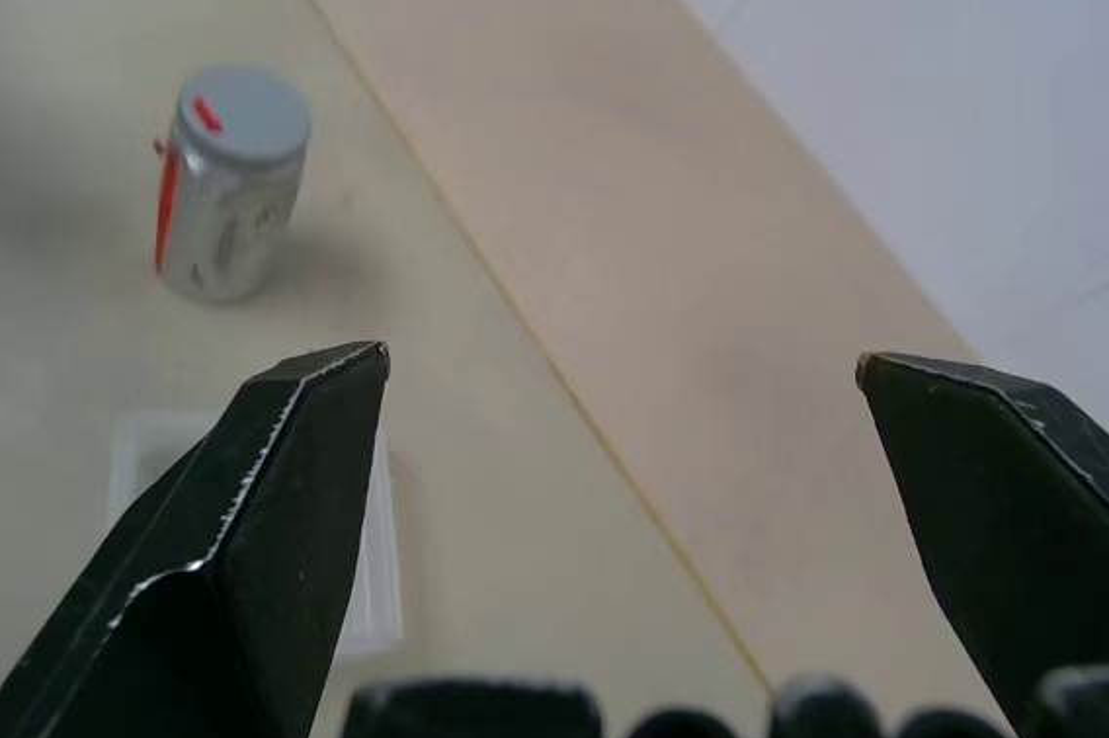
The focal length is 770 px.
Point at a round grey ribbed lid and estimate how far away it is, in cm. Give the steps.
Pixel: (246, 118)
Edges: (177, 104), (308, 126)
Apparent size = √((308 − 177)² + (126 − 104)²) = 133 px
Actual size ≈ 4.9 cm
Depth = focal length × actual size ÷ apparent size = 770 × 4.9 ÷ 133 = 28.4 cm
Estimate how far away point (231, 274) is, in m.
0.355
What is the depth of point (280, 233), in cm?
34.9
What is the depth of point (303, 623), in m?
0.072
